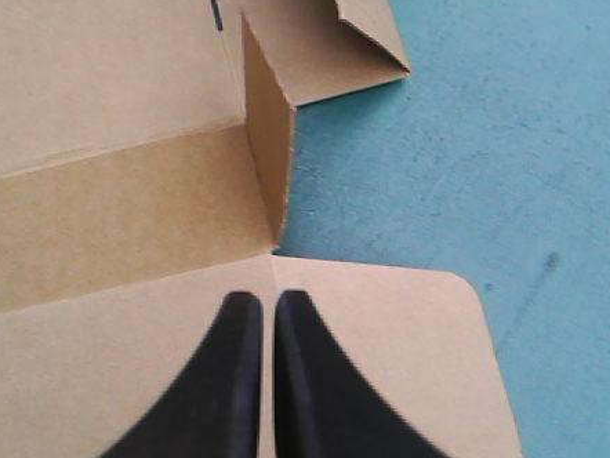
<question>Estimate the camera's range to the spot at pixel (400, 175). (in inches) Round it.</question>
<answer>16 inches.</answer>
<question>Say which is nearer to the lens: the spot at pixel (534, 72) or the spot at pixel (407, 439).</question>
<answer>The spot at pixel (407, 439).</answer>
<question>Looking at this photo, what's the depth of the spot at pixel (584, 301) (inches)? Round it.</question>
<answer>15 inches.</answer>
